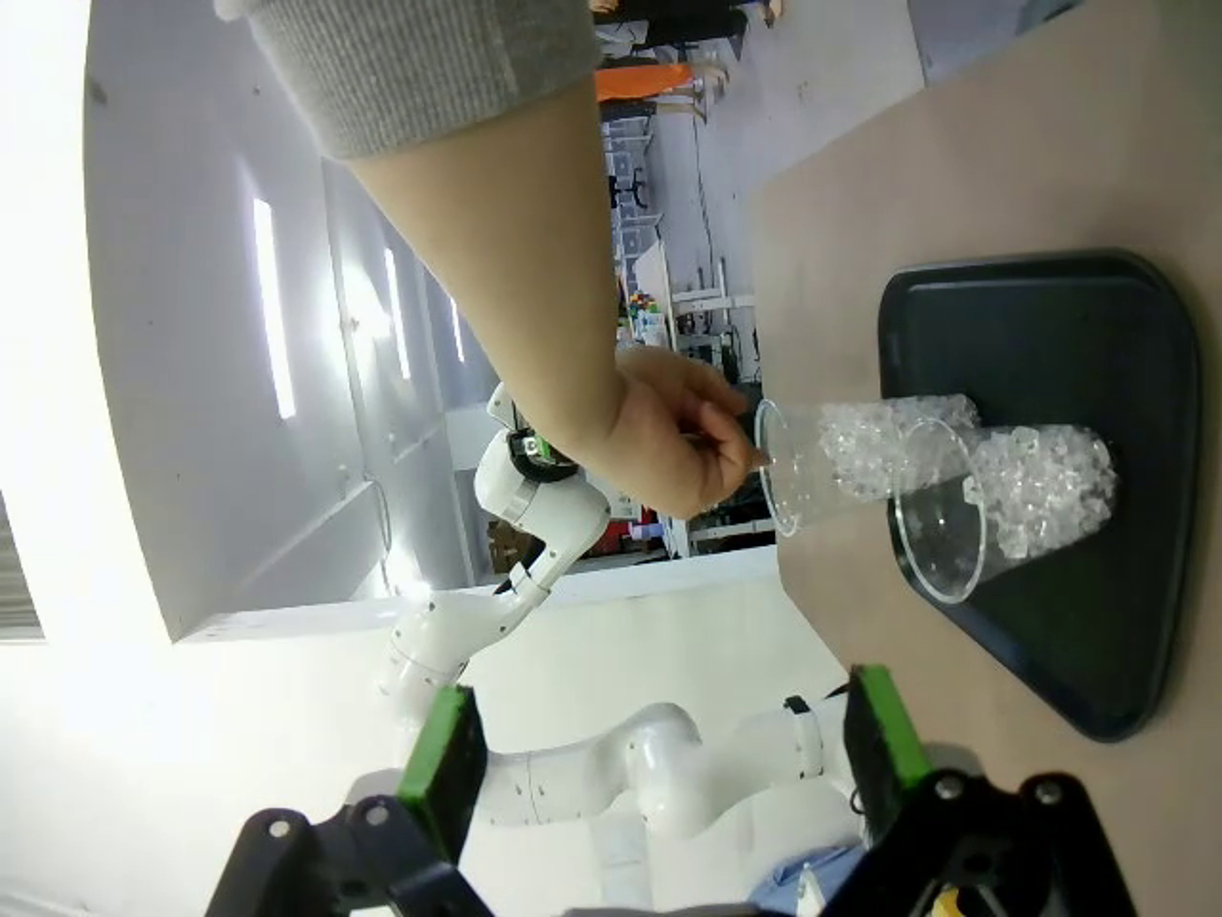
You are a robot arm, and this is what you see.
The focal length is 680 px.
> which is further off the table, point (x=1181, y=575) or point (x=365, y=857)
point (x=365, y=857)
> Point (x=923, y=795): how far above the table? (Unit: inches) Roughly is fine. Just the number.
9
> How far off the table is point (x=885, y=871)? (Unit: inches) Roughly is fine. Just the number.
10
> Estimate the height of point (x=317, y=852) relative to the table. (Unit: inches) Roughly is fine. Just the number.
13
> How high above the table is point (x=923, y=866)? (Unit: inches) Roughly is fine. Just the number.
9
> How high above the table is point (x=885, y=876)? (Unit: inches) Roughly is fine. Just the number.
10
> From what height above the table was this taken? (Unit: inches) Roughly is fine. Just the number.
11
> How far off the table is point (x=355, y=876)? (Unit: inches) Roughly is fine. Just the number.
13
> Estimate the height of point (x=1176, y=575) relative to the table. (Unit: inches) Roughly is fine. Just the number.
0
